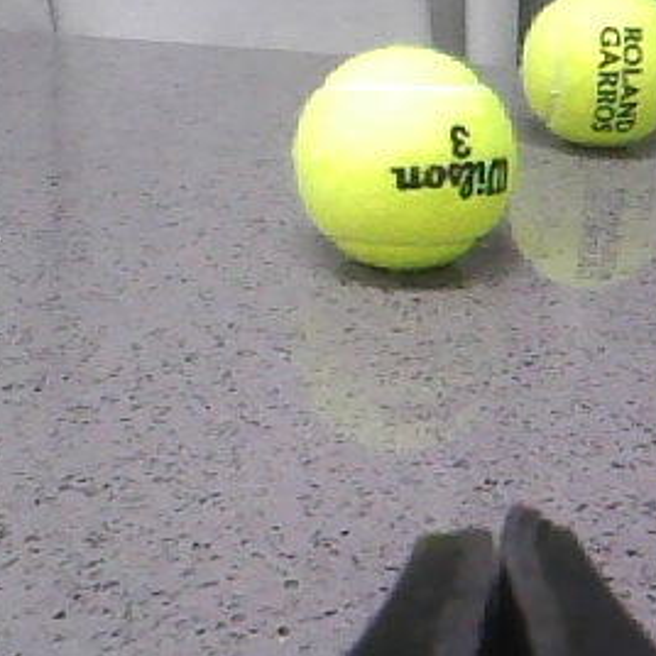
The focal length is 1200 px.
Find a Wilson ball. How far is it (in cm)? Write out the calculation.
Position in the image: (407, 157)
Endpoints: (326, 80), (482, 236)
Size in the image = √((482 − 326)² + (236 − 80)²) = 221 px
Real size ≈ 6.4 cm
Depth = focal length × real size ÷ size in the image = 1200 × 6.4 ÷ 221 = 34.8 cm
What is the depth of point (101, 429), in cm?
28.2
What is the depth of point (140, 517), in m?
0.252
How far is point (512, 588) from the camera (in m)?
0.101
